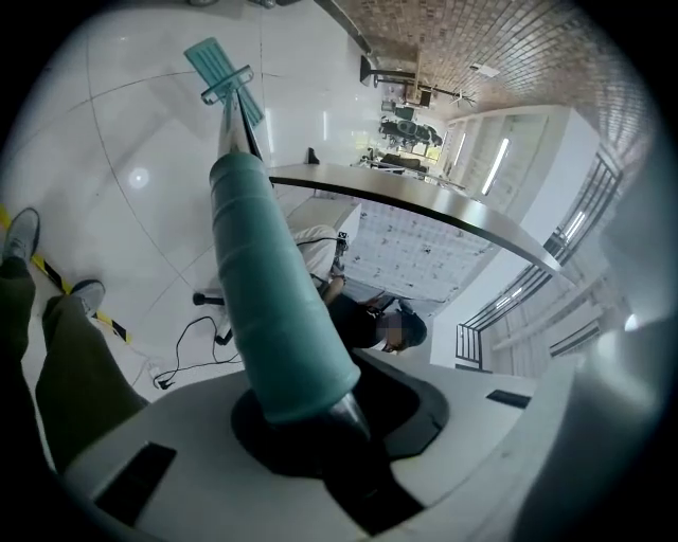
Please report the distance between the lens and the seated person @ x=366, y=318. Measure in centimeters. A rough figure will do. It's about 77 centimeters away.
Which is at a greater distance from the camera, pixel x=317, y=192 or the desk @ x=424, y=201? It's pixel x=317, y=192.
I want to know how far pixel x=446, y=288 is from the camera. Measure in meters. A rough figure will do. The depth is 1.78 meters.
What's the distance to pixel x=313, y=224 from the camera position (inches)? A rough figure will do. About 38 inches.
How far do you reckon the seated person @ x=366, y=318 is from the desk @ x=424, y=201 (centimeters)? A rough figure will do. They're about 59 centimeters apart.
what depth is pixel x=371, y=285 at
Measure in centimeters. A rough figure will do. That's 220 centimeters.
